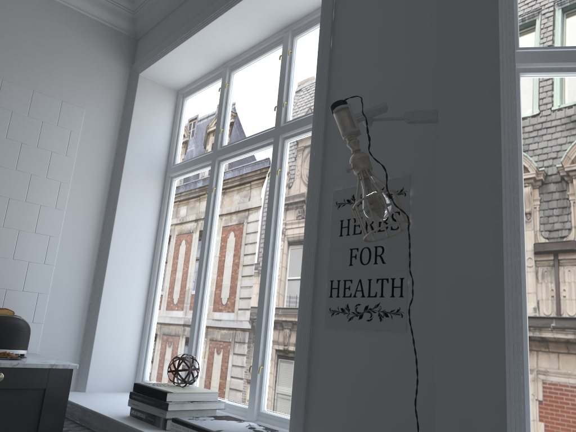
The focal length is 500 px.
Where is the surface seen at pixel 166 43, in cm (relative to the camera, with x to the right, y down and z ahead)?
(-75, -106, 307)

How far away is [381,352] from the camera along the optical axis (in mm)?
1428

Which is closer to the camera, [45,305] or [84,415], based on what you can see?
[84,415]

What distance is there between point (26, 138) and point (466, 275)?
272 cm

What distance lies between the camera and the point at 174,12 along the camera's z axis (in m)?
3.11

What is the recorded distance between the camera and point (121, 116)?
10.9 feet

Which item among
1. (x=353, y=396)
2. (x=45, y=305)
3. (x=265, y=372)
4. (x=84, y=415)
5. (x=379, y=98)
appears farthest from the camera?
(x=45, y=305)

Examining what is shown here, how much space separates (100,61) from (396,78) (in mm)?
2357

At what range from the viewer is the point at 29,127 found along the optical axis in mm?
2921

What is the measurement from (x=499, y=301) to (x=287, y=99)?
1.83 meters

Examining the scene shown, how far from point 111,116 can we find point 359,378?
2536 millimetres

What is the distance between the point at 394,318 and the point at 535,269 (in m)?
0.54

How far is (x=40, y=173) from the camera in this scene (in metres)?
2.93

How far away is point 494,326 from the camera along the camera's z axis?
3.25 ft

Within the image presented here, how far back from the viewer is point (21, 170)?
2.86 m

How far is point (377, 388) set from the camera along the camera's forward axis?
141 cm

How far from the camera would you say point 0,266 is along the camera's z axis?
8.96ft

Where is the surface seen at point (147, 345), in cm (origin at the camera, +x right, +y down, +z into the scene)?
(-87, 80, 310)

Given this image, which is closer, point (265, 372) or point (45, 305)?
point (265, 372)

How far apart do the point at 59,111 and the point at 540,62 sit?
2630 mm

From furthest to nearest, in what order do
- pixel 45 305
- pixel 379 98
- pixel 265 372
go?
pixel 45 305
pixel 265 372
pixel 379 98

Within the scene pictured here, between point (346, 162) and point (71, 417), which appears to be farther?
point (71, 417)

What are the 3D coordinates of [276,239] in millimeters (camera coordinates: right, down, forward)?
(-56, 116, 2415)
